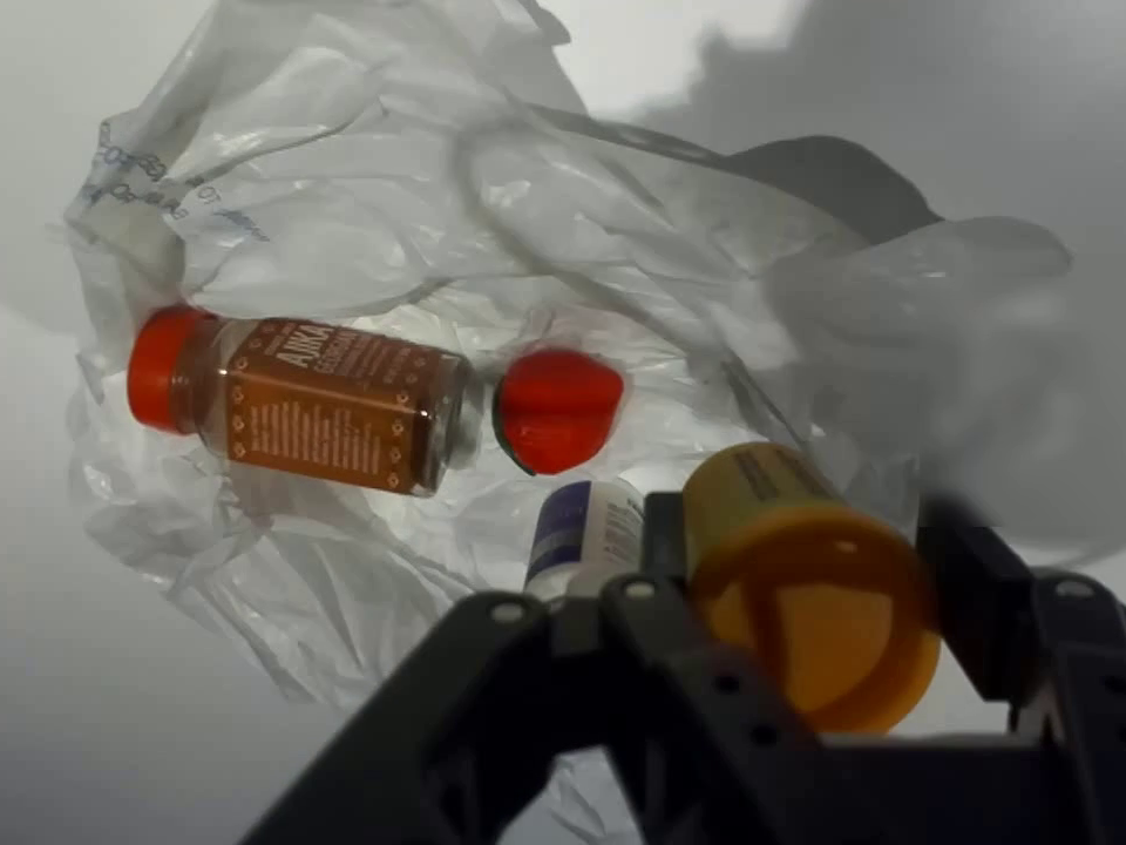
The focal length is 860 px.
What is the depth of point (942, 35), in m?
0.263
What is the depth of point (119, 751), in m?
0.480
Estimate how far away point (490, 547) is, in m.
0.371
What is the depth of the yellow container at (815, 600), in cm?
16.5
